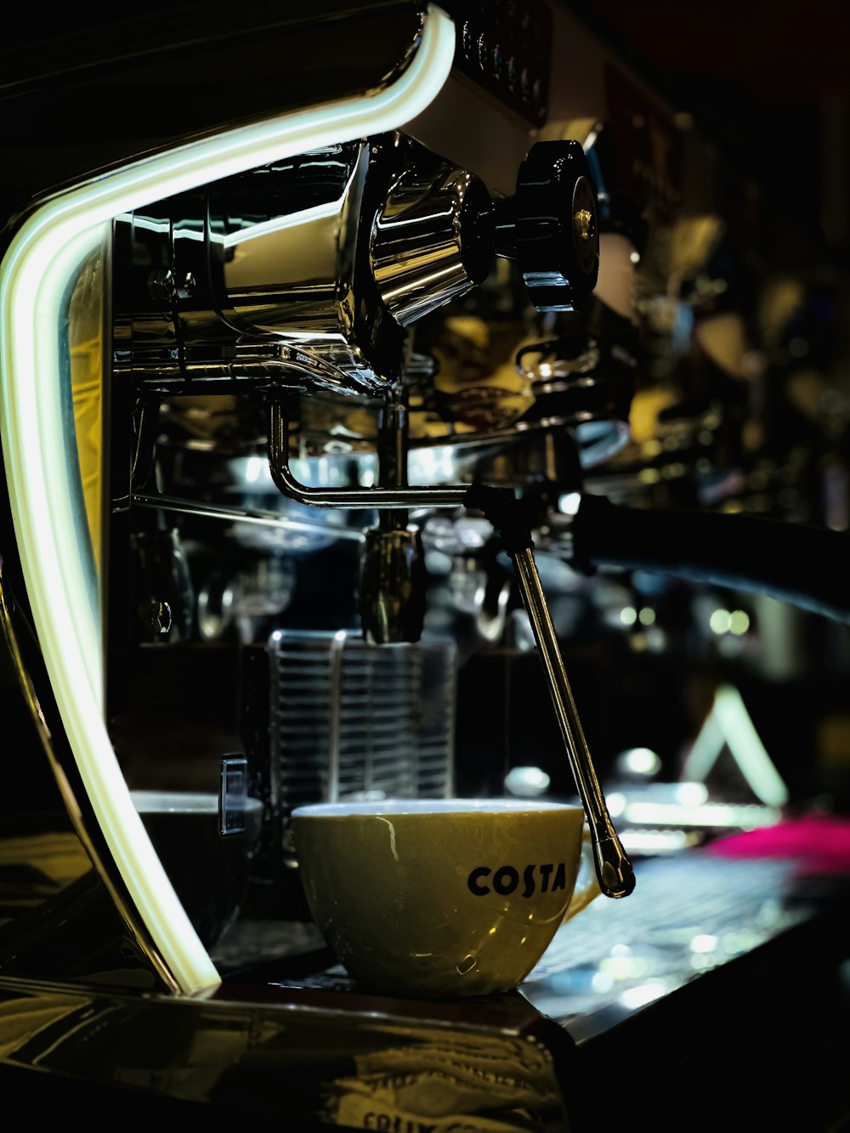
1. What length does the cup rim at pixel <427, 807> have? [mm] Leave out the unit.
119
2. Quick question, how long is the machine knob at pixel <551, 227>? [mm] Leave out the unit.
65
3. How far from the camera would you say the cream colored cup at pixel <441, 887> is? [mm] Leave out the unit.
797
